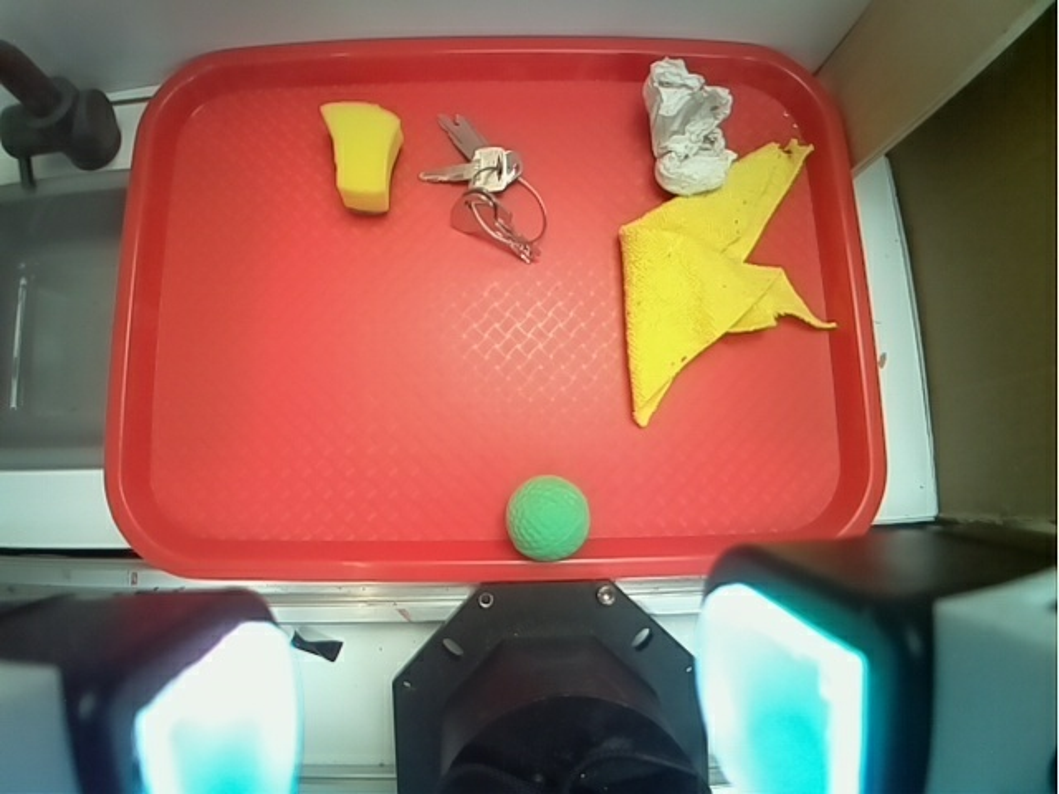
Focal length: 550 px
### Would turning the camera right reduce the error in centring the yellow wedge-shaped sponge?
no

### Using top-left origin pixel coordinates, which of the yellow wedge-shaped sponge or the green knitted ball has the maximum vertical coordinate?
the green knitted ball

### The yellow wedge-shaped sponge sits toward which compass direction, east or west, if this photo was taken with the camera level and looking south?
east

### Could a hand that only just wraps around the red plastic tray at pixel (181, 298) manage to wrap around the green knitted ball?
yes

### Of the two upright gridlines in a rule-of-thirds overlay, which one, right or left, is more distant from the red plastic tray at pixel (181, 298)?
right

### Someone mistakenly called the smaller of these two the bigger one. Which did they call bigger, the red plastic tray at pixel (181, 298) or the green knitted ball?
the green knitted ball

